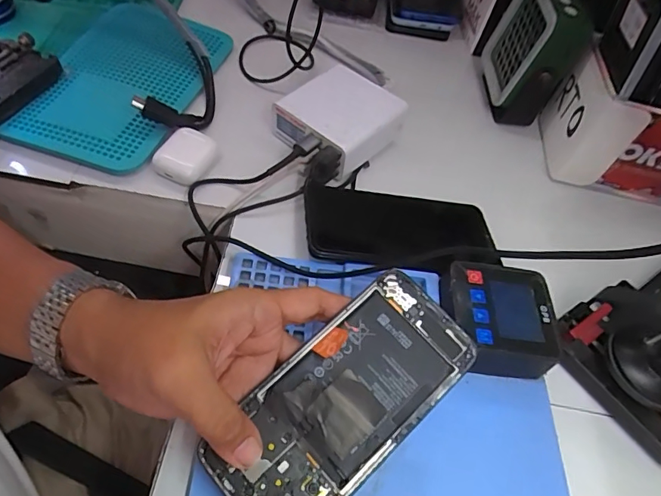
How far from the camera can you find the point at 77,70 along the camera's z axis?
0.440m

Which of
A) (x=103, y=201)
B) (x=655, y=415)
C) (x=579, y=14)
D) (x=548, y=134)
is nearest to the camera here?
(x=655, y=415)

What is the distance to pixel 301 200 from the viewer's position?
1.294 feet

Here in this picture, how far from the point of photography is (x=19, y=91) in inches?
15.35

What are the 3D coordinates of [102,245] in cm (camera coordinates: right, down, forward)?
(-21.8, -0.2, 43.6)

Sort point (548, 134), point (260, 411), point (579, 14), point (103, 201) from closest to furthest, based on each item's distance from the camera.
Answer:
point (260, 411)
point (103, 201)
point (579, 14)
point (548, 134)

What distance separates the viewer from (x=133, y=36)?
19.13 inches

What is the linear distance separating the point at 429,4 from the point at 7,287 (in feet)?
1.833

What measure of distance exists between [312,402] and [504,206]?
1.073ft

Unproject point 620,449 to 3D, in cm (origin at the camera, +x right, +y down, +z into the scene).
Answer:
(18.8, 13.2, 32.4)

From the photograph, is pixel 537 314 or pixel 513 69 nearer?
pixel 537 314

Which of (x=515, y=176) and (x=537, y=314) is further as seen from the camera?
(x=515, y=176)

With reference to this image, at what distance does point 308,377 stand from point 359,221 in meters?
0.183

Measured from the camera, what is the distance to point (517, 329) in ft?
1.044

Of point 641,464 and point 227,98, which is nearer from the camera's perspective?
point 641,464

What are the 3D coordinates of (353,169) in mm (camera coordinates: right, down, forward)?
(20, -70, 422)

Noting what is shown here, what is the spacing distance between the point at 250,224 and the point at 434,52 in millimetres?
366

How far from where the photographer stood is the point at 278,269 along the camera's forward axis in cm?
34.1

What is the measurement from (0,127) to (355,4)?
417 millimetres

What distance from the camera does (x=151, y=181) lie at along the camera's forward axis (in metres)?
0.382

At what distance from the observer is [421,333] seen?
28.5cm

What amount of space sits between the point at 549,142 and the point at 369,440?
1.163ft

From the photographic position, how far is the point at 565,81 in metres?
0.462
